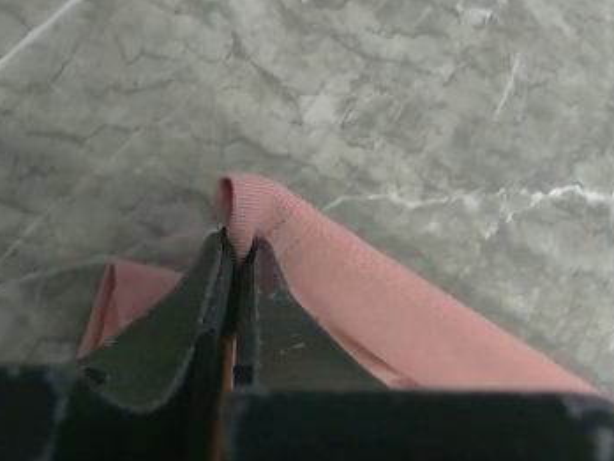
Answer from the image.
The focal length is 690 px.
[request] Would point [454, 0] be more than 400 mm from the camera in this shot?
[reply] No
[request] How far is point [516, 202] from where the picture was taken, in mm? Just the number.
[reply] 259
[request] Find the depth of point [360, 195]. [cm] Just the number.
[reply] 21.8
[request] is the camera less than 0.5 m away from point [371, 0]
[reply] Yes
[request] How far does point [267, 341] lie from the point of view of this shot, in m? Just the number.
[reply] 0.090
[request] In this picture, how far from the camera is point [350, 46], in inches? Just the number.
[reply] 8.3
